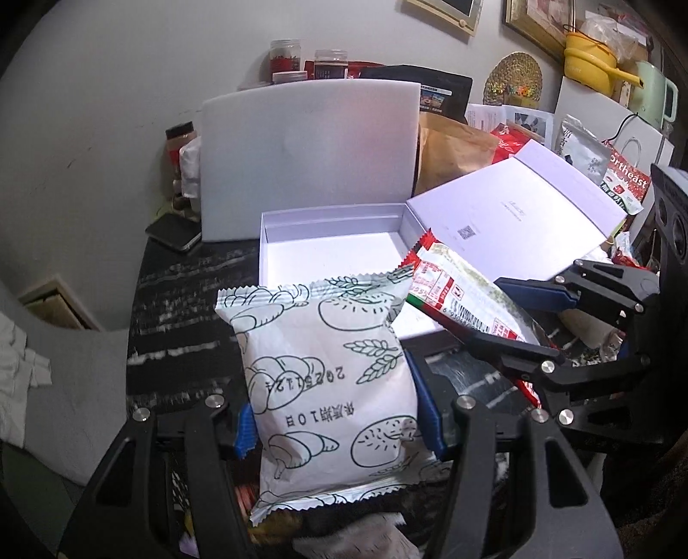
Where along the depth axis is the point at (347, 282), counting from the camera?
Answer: It's roughly 0.11 metres from the lens.
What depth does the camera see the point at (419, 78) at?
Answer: It's 0.35 metres away.
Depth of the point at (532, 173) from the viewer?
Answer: Approximately 0.32 metres.
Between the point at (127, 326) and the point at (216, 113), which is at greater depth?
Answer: My answer is the point at (127, 326).
